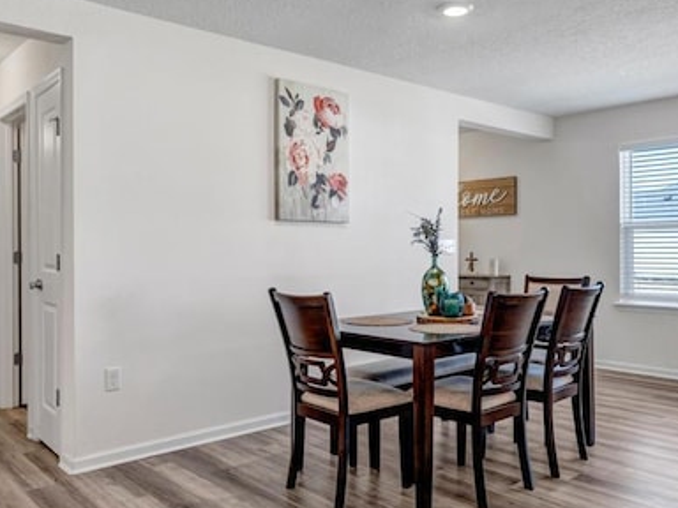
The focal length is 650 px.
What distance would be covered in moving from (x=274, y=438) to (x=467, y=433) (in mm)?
1120

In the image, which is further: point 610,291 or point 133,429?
point 610,291

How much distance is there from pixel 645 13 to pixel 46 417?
3.90 m

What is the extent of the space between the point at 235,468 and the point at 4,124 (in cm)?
286

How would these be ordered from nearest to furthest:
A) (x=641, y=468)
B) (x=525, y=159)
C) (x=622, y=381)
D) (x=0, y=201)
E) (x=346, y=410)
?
(x=346, y=410) < (x=641, y=468) < (x=0, y=201) < (x=622, y=381) < (x=525, y=159)

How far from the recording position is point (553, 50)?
4039mm

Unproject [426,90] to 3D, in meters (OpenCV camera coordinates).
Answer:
(0.68, -1.27, 5.00)

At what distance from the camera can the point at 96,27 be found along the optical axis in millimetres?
3319

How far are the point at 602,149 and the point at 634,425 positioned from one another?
2783 millimetres

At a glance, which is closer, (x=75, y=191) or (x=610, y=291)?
(x=75, y=191)

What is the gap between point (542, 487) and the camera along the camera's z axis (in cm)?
293

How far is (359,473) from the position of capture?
314 centimetres

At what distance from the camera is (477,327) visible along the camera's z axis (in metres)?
3.04

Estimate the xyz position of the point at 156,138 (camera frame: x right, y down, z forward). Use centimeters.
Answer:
(-99, -63, 353)

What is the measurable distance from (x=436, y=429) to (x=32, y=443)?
2.33 metres

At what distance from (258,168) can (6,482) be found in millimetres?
2129

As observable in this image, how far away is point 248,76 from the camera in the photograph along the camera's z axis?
394 centimetres

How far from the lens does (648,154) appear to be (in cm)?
555

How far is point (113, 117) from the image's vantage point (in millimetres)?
3380

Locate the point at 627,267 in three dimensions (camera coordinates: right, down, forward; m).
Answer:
(2.58, 0.12, 5.72)

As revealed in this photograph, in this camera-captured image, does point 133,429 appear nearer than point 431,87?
Yes

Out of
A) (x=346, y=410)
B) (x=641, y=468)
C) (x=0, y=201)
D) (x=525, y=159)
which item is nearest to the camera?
(x=346, y=410)

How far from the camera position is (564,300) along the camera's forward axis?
306cm
